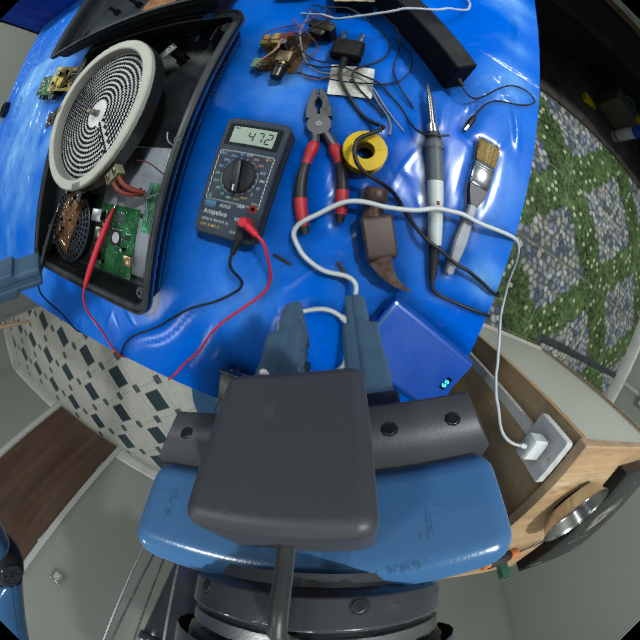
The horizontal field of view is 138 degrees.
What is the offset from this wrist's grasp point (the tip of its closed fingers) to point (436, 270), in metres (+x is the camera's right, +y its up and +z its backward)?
(0.115, 0.049, -0.090)

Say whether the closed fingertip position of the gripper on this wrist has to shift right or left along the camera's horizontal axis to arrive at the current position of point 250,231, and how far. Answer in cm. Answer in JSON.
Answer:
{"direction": "left", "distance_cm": 6.6}

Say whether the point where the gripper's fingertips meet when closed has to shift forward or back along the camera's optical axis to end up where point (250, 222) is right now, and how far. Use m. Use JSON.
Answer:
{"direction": "forward", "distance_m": 0.070}

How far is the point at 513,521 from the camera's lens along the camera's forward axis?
0.267 metres

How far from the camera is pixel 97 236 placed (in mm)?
259

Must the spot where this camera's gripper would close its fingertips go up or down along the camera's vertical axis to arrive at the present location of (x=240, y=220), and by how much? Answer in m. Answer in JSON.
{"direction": "up", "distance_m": 0.088}

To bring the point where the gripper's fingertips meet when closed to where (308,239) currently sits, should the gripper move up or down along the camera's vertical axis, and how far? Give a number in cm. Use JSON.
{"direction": "up", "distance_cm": 8.1}

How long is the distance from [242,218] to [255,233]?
0.061 ft

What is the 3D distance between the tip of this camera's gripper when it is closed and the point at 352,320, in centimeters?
3.4

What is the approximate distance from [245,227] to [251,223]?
1.3cm

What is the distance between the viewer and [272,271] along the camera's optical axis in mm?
275

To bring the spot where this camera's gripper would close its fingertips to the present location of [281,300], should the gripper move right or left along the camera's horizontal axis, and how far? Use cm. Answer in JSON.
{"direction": "left", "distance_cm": 4.6}

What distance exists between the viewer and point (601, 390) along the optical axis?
99.8cm

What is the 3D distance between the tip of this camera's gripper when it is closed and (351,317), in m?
0.031

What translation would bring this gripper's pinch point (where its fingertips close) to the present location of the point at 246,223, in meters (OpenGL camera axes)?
(-0.070, 0.085, -0.062)

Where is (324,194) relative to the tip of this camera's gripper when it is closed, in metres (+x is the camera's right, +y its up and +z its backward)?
(0.001, 0.125, -0.087)

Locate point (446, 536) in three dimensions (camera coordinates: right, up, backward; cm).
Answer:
(2.6, -4.4, -3.7)

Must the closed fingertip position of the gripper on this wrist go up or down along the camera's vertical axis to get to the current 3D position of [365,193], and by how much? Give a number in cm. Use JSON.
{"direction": "up", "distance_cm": 11.7}

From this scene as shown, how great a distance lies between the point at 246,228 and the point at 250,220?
0.041ft

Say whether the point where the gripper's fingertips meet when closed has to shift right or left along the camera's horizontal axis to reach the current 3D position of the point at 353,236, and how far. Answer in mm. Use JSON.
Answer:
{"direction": "right", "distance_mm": 30}
